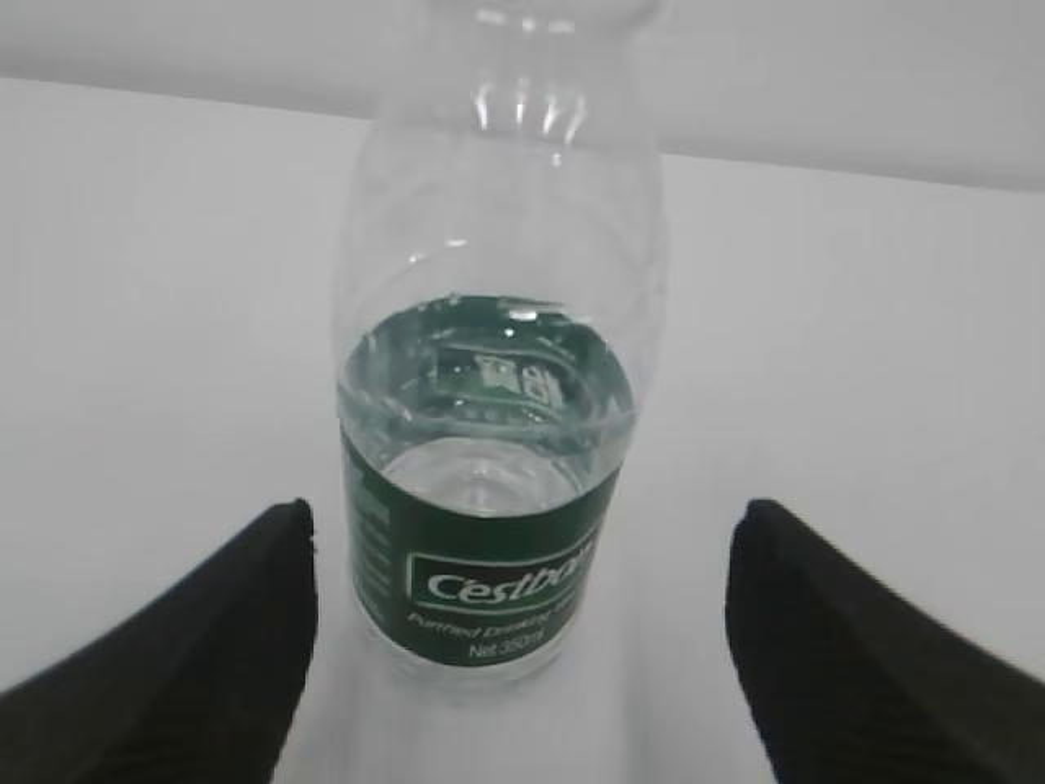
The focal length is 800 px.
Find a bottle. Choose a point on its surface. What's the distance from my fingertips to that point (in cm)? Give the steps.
Where the fingertips would meet: at (518, 530), depth ≈ 12.1 cm
Bottle: at (498, 289), depth ≈ 31.6 cm
Ahead = object depth − fingertip depth = 31.6 − 12.1 = 19.5 cm
Right of the fingertips ≈ -1.0 cm
Down from the fingertips ≈ -5.4 cm
Straight-line distance = √(ahead² + right² + down²) = √(19.5² + (-1.0)² + (-5.4)²) = 20.3 cm
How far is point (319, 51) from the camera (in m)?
0.41
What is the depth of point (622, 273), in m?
0.33
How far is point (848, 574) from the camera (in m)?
0.10
